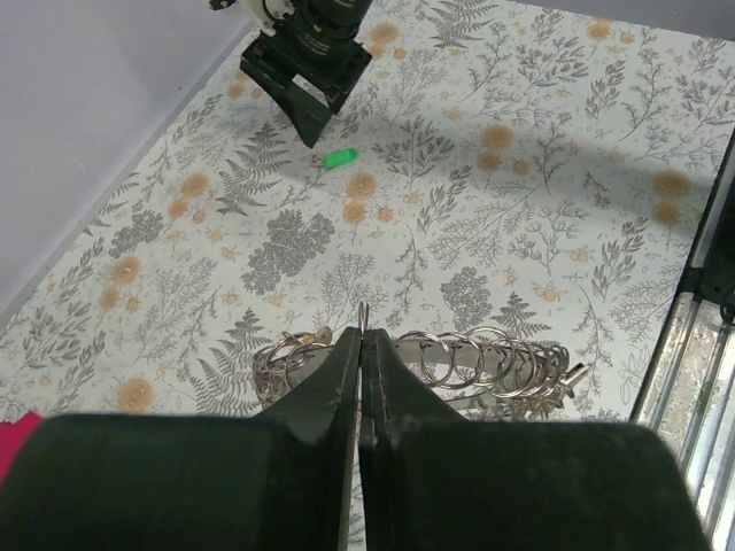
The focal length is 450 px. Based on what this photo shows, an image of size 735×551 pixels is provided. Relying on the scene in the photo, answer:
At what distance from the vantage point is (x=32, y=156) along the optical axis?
56.1 cm

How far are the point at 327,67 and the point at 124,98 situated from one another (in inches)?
14.78

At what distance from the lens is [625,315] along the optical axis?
44.6 cm

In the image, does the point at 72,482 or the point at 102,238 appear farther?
the point at 102,238

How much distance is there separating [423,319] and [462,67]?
14.73 inches

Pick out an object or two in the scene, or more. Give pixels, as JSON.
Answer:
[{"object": "keyring", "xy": [484, 362]}]

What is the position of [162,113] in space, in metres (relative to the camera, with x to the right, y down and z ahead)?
(-0.323, -0.262, 0.688)

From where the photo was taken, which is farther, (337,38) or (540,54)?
(540,54)

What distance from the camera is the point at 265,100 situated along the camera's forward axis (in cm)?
66.0

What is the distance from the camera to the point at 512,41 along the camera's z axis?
0.622m

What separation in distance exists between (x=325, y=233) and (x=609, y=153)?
35.1cm

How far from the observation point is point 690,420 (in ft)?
1.311

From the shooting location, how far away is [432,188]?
0.547 m

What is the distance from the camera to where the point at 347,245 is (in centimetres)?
53.6

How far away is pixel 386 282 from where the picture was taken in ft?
1.663

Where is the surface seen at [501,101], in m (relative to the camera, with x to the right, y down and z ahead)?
(0.172, -0.236, 0.583)

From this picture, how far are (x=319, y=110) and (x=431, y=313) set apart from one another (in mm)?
240
